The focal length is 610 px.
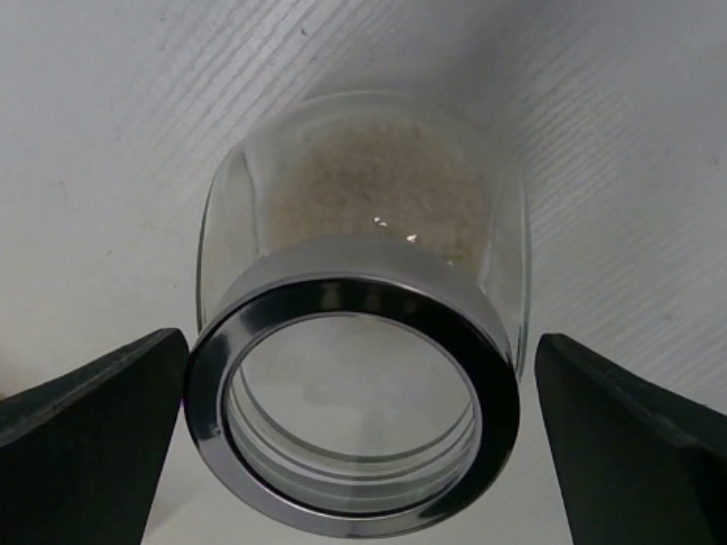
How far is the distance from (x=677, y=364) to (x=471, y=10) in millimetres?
151

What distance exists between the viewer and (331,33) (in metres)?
0.187

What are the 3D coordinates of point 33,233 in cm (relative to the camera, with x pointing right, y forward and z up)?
(-12.2, 22.8, 1.4)

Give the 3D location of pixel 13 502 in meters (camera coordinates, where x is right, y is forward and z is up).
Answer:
(-0.048, 0.085, -0.032)

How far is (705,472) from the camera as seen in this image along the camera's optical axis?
68 millimetres

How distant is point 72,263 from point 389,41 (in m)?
0.143

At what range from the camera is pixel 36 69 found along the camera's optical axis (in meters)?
0.200

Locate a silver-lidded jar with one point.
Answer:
[375, 202]

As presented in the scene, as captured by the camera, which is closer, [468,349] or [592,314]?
[468,349]

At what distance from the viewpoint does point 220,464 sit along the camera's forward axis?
0.423ft

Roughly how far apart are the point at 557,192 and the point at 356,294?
11.8cm

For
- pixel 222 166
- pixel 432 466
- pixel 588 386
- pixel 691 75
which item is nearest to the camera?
pixel 588 386

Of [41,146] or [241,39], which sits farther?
[41,146]

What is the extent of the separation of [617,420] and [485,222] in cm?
11.7

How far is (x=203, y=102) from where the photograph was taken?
20.0 cm

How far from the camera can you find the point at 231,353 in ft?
0.386

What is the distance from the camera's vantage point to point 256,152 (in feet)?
0.674

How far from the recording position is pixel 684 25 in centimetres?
17.6
